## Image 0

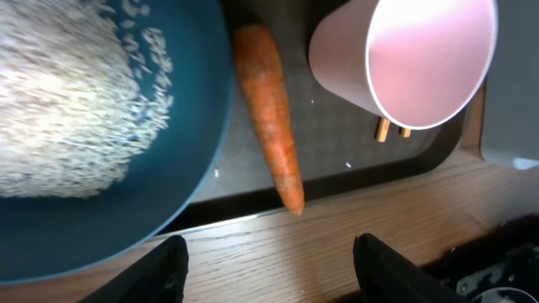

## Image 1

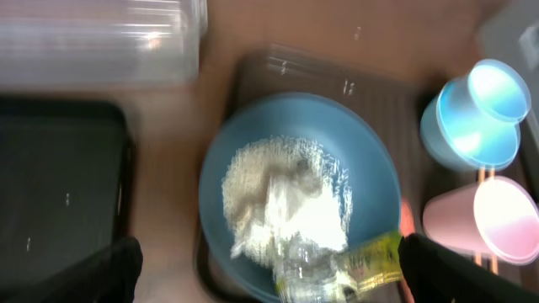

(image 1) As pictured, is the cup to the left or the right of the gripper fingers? right
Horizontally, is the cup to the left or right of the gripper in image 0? right
